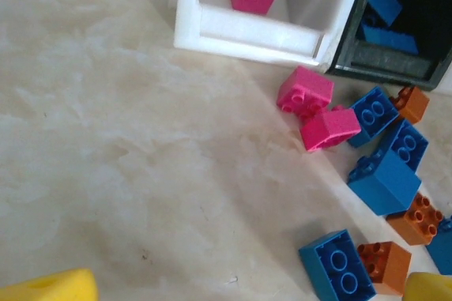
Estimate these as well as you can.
What's the orange lego at 385,259's width (cm)?
2.9 cm
What's the z-distance of the blue lego at 340,277 from the camera (cm)?
20.4 cm
what is distance between the orange lego at 385,259 and the blue lego at 340,277
(in cm)
3.6 cm
